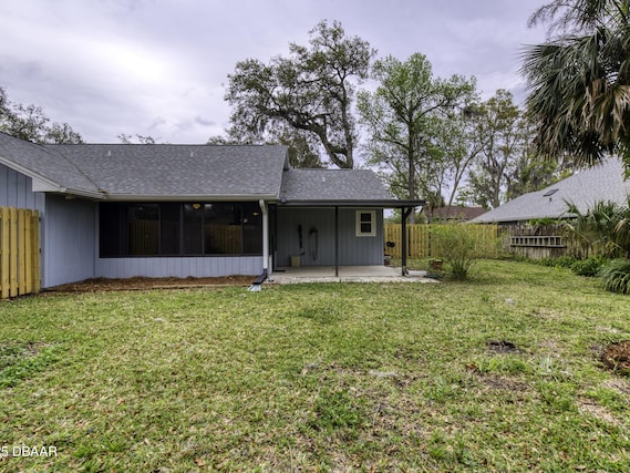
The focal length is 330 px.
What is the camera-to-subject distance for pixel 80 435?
2194 millimetres

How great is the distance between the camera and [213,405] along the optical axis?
254 cm

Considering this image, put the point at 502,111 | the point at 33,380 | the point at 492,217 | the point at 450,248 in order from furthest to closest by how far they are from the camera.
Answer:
1. the point at 502,111
2. the point at 492,217
3. the point at 450,248
4. the point at 33,380

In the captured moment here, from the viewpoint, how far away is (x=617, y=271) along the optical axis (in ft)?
22.9

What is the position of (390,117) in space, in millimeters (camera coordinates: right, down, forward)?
(4918, -7710, 21152)

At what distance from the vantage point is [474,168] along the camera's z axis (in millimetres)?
29802

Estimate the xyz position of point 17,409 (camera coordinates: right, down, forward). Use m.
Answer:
(-2.23, 1.29, 2.50)

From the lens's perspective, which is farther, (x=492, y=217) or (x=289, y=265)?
(x=492, y=217)

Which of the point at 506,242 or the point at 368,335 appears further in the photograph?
the point at 506,242

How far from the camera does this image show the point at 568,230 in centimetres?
1104

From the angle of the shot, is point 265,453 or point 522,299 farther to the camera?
point 522,299

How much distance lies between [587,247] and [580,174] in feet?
24.8

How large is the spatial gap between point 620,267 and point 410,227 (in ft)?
28.3

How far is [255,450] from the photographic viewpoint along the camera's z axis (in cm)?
205

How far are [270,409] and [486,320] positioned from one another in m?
3.60

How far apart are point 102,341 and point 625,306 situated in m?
8.00

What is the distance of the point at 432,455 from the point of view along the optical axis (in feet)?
6.42

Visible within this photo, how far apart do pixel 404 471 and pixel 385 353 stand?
1.68 m

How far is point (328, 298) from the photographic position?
6320 mm

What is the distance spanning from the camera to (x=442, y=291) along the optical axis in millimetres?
6939

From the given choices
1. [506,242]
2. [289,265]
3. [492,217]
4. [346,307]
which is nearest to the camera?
[346,307]

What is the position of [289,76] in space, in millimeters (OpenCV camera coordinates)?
(-1715, -10935, 22461)

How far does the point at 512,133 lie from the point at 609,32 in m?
22.5
